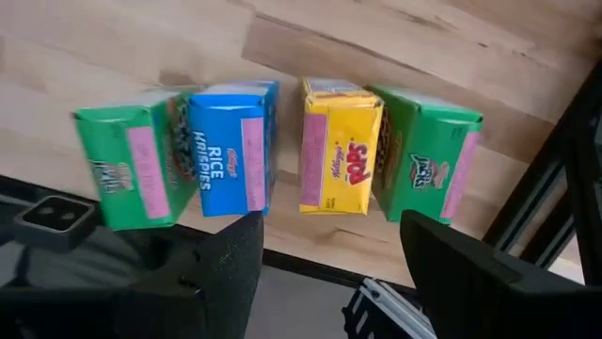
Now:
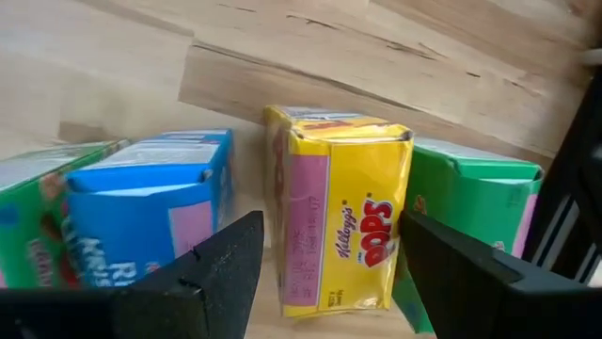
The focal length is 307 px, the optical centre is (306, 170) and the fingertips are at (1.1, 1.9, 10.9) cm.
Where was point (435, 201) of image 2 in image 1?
[405, 134]
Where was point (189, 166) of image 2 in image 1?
[253, 96]
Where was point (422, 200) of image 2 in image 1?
[400, 132]
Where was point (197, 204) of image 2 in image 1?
[256, 118]
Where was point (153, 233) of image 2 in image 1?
[232, 131]
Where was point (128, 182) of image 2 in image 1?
[220, 102]
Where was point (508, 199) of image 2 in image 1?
[452, 133]
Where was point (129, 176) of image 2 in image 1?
[220, 98]
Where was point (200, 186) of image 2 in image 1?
[258, 108]
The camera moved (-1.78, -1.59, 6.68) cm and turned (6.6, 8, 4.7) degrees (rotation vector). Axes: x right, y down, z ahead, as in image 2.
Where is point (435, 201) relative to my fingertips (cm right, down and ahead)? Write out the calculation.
Match in image 1: (405, 134)
Lens distortion: small
Corrected for the turn = (405, 134) rotated by (-6.6, -8, -4.7) degrees = (357, 164)
Shift in x = 357 - 435 = -78 px
Pixels from centre = 357 - 306 = 51 px
Depth = (focal length * move right - pixels from centre * move ahead) / shift = (307 * (-1.78) - 51 * 6.68) / (-78) = (-546.46 - 340.68) / (-78) = -887.14 / (-78) = 11.4 cm
Right of the camera = (x - centre x) * depth / focal length = (435 - 306) * 11.4 / 307 = 4.8 cm
Down from the camera = (y - centre y) * depth / focal length = (201 - 170) * 11.4 / 307 = 1.2 cm
Offset = (right, down, depth) - fingertips = (4.8, 1.2, 11.4) - (1.1, 1.9, 10.9) = (3.7, -0.7, 0.5) cm
Between the fingers? maybe
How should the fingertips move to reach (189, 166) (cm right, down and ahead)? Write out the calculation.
Match in image 1: (253, 96)
Lens distortion: small
Corrected for the turn = (253, 96) rotated by (-6.6, -8, -4.7) degrees = (204, 137)
Shift in y = 137 - 166 = -29 px
Pixels from centre = 137 - 170 = -33 px
Depth = (focal length * move down - pixels from centre * move ahead) / shift = (307 * (-1.59) - (-33) * 6.68) / (-29) = (-488.13 - (-220.44)) / (-29) = -267.69 / (-29) = 9.2 cm
Right of the camera = (x - centre x) * depth / focal length = (189 - 306) * 9.2 / 307 = -3.5 cm
Down from the camera = (y - centre y) * depth / focal length = (166 - 170) * 9.2 / 307 = -0.1 cm
Offset = (right, down, depth) - fingertips = (-3.5, -0.1, 9.2) - (1.1, 1.9, 10.9) = (-4.6, -2.0, -1.7) cm
Between the fingers? no
